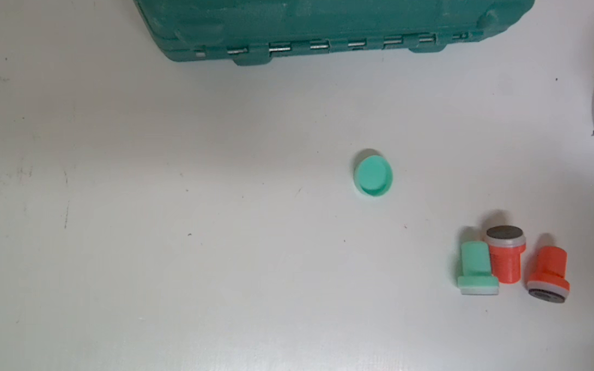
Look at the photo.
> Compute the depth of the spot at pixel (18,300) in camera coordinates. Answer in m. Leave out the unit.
0.208
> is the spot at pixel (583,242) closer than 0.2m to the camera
No
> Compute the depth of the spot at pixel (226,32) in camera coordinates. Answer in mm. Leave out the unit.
196
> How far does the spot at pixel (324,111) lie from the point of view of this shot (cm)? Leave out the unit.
25.2
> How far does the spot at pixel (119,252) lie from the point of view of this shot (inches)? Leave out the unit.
8.7
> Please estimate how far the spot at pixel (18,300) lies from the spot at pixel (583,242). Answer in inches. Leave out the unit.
15.8
